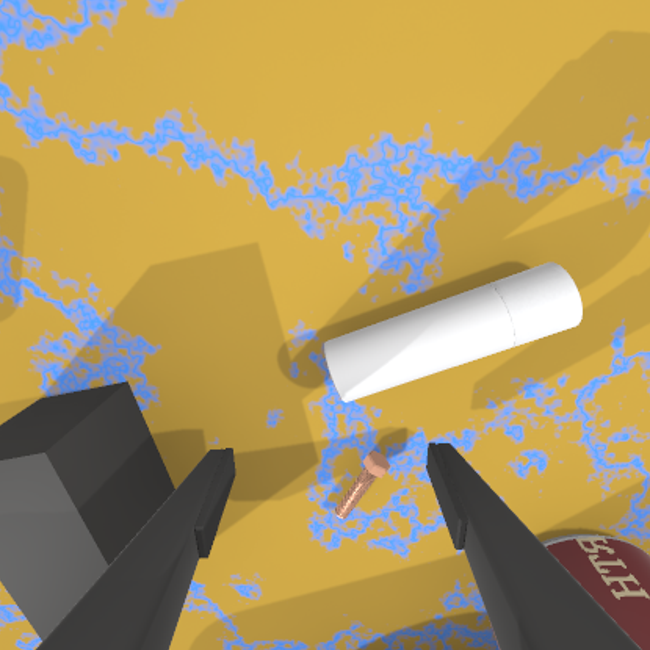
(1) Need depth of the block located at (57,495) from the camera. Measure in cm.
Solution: 9.2 cm
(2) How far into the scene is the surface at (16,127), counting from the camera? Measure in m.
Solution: 0.097 m
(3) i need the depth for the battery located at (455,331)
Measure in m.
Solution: 0.091 m
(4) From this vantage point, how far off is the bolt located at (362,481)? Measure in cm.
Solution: 12.2 cm
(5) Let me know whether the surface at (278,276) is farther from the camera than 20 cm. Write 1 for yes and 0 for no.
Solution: 0
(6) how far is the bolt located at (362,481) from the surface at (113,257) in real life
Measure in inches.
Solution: 4.0 in
